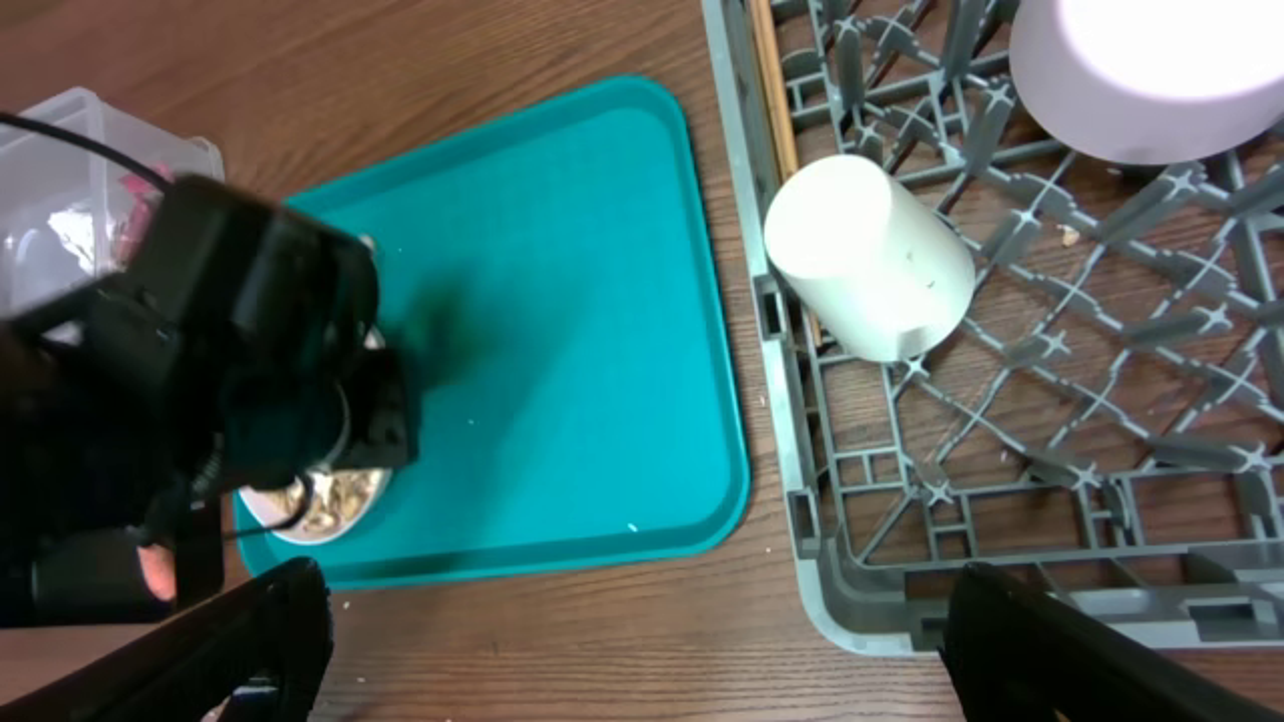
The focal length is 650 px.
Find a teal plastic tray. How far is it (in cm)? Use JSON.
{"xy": [550, 311], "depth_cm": 43.7}
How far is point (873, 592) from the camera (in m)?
0.30
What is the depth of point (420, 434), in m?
0.47
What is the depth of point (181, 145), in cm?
53.3
